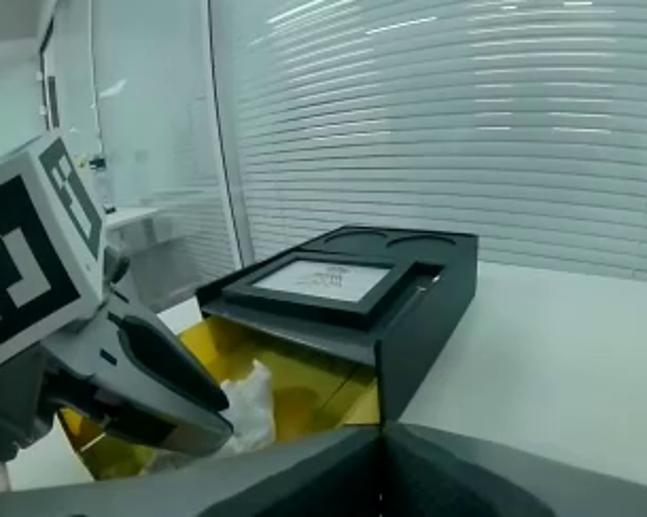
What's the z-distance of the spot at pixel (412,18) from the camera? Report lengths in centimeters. 43.6 cm
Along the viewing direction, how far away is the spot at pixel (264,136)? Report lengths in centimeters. 73.4 cm
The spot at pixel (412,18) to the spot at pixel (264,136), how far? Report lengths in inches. 16.5 in
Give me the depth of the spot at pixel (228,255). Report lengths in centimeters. 98.7 cm
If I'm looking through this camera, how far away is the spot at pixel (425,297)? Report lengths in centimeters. 22.6 cm
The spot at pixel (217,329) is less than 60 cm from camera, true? yes
